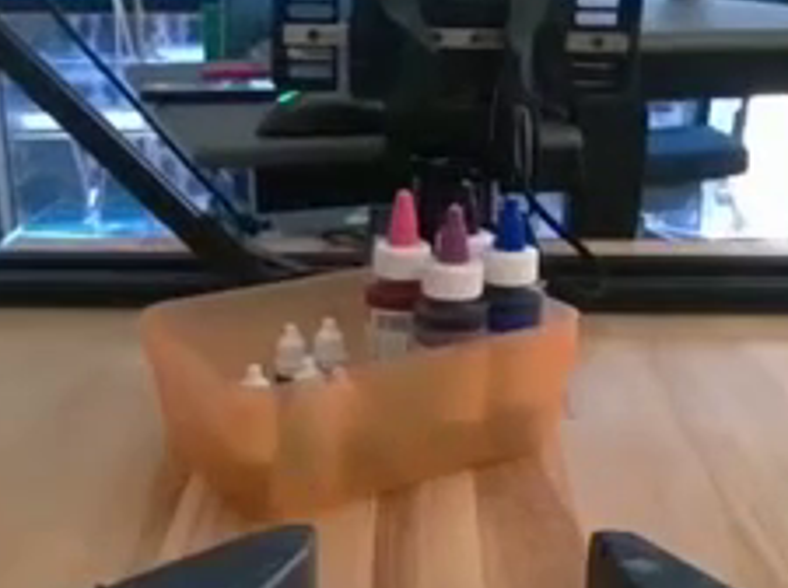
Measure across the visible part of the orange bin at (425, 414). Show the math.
Real size ≈ 19.5 cm
Edge pixels: (165, 421), (575, 347)
Size in pixels = sqrt((575 - 165)^2 + (421 - 347)^2) = 417 px
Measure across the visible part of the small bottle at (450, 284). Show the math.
Real size ≈ 6.3 cm
Edge pixels: (450, 208), (450, 344)
Size in pixels = 344 - 208 = 136 px
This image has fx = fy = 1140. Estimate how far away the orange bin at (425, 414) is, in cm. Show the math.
Distance = focal length * real size / size in pixels = 1140 * 19.5 / 417 = 53.3 cm
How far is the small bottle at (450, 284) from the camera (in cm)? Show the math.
Distance = focal length * real size / size in pixels = 1140 * 6.3 / 136 = 52.8 cm
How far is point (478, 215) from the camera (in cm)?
56.9
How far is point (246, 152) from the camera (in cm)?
94.4
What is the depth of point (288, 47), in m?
0.59
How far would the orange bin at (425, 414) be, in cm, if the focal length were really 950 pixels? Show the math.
Distance = focal length * real size / size in pixels = 950 * 19.5 / 417 = 44.4 cm
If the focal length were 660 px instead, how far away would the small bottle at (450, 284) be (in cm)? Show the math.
Distance = focal length * real size / size in pixels = 660 * 6.3 / 136 = 30.6 cm
